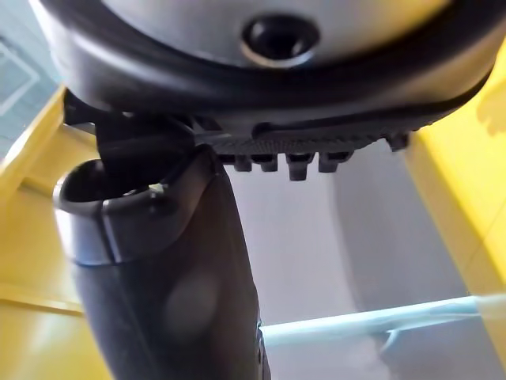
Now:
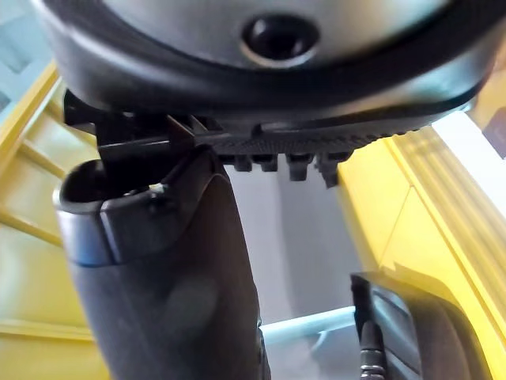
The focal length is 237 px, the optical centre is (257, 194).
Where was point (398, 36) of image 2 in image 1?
on the gripper
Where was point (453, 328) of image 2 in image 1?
out of view
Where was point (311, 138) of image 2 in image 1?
on the gripper
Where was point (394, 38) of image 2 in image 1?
on the gripper
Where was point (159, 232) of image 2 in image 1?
on the gripper
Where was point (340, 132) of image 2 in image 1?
on the gripper
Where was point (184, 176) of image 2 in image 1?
on the gripper
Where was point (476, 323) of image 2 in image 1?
out of view
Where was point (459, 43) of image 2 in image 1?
on the gripper
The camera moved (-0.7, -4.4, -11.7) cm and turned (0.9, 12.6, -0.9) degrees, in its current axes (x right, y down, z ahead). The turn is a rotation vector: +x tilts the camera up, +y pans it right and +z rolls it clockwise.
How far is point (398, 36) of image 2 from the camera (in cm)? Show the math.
In image 1: it moves with the camera, so can't triangulate
Estimated depth ≈ 4.5 cm
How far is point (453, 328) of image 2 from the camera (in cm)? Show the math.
In image 1: out of view, so can't triangulate
Estimated depth ≈ 14.6 cm
